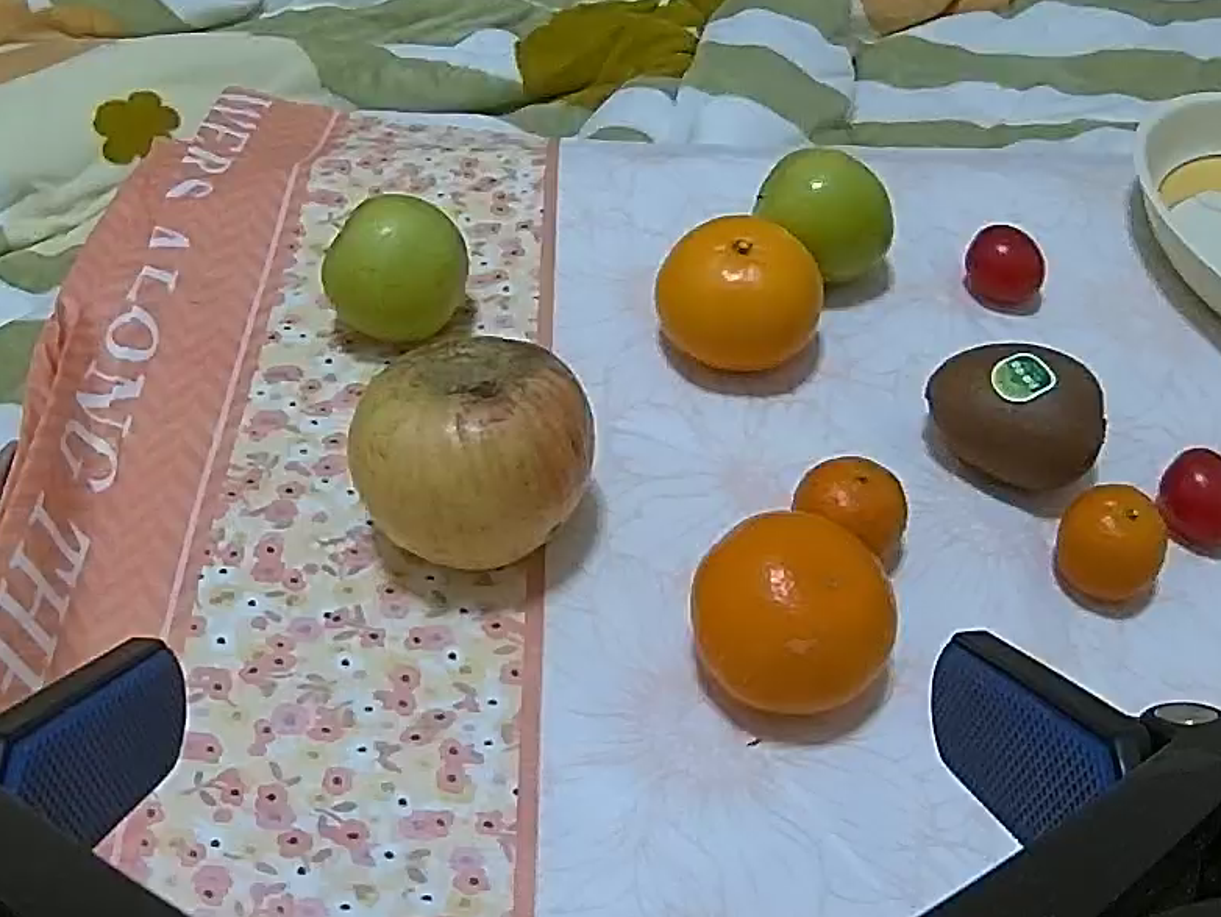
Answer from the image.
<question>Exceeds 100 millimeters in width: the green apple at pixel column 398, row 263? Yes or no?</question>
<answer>No.</answer>
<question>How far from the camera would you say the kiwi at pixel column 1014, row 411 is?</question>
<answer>362 millimeters.</answer>
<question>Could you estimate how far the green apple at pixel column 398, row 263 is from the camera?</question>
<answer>408 millimeters.</answer>
